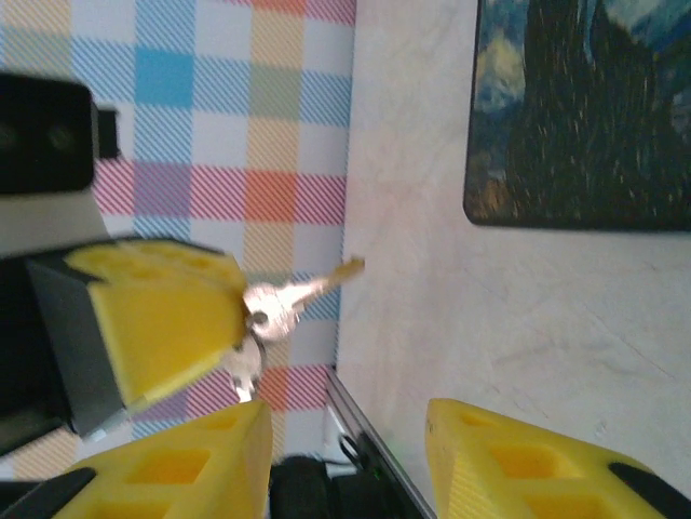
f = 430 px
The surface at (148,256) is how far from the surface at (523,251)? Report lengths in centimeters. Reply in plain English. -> It's about 24.1cm.
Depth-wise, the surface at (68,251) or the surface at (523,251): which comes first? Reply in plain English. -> Going with the surface at (68,251).
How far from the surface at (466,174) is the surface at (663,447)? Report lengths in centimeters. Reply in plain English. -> Close to 15.6cm.
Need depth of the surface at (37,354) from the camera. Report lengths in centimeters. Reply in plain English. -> 14.2cm, roughly.
